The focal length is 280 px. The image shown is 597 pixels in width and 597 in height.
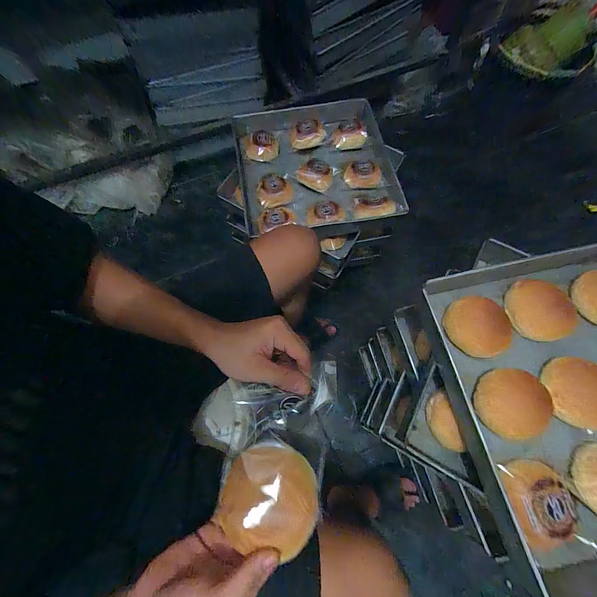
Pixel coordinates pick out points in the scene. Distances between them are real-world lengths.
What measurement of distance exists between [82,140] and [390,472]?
59.59 inches

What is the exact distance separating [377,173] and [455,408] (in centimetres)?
60.2

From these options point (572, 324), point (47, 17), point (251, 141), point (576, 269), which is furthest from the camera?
point (47, 17)

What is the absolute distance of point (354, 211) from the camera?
744 mm

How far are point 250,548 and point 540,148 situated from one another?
1191 millimetres

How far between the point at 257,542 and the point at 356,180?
778mm

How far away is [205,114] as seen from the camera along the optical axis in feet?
3.426

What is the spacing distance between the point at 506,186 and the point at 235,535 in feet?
3.737

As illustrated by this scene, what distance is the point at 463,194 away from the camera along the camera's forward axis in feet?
3.185

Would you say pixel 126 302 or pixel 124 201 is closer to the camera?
pixel 126 302

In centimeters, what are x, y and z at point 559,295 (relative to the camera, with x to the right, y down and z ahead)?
(41.5, -0.5, 45.3)

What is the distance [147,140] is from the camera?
42.64 inches

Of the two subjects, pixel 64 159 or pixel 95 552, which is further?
pixel 64 159

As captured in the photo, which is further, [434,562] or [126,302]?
[434,562]

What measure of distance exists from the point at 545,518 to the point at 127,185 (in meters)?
1.404

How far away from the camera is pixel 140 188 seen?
1101mm

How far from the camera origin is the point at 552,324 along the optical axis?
0.458 metres

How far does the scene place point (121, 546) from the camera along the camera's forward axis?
374 millimetres

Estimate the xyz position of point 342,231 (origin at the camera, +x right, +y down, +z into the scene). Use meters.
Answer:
(0.113, -0.172, 0.725)

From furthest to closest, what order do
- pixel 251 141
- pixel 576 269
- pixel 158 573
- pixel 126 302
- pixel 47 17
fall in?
pixel 47 17 > pixel 251 141 > pixel 576 269 > pixel 126 302 > pixel 158 573

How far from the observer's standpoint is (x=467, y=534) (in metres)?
0.808

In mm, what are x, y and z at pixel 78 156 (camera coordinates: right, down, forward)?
(-809, -520, 1045)

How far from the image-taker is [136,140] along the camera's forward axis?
1.077 metres
